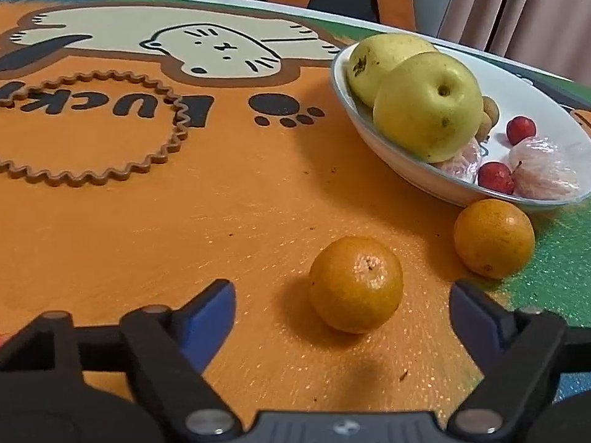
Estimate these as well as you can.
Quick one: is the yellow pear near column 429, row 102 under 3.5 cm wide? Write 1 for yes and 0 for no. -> 0
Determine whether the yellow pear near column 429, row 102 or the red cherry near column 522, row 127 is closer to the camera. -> The yellow pear
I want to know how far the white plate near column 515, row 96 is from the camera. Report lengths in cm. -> ~37.9 cm
